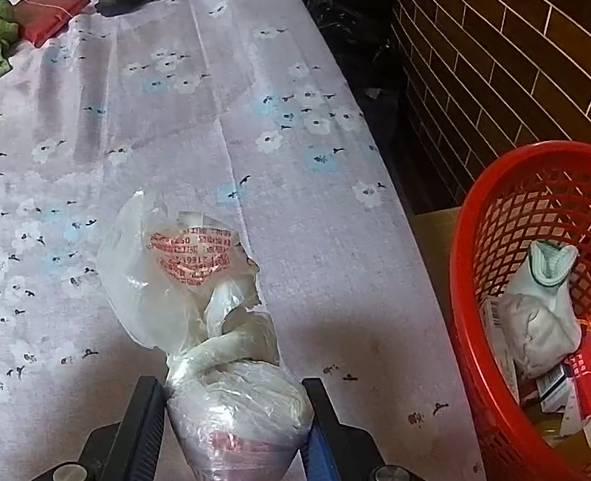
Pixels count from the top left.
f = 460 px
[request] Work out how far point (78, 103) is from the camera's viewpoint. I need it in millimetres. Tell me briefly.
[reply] From where the picture was taken, point (78, 103) is about 342 millimetres away.
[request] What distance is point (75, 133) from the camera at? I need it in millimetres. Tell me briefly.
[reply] From the lens, point (75, 133) is about 323 millimetres away.
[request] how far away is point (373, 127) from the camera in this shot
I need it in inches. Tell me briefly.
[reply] The z-distance from the camera to point (373, 127) is 41.6 inches.
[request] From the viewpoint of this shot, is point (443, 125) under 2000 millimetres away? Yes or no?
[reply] yes
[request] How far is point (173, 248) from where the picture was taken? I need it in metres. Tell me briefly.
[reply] The distance from the camera to point (173, 248) is 0.115 metres.
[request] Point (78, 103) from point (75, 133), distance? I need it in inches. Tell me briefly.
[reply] distance from point (78, 103) to point (75, 133) is roughly 1.5 inches
